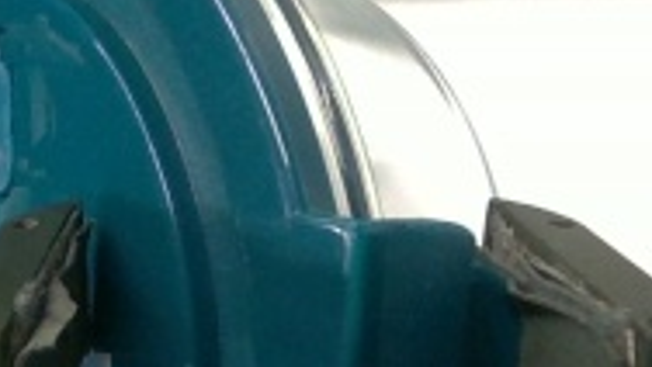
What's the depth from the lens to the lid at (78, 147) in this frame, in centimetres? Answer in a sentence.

The distance from the camera to the lid at (78, 147) is 9.8 centimetres.

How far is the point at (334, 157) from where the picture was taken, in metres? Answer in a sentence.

The distance from the camera to the point at (334, 157) is 0.079 metres.

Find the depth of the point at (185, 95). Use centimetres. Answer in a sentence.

From the lens, the point at (185, 95) is about 8.4 centimetres away.

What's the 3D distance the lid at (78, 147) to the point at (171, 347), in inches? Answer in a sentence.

Going straight from the lid at (78, 147) to the point at (171, 347) covers 1.3 inches.

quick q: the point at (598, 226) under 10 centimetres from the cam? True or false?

False

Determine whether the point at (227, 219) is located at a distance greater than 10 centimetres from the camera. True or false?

False

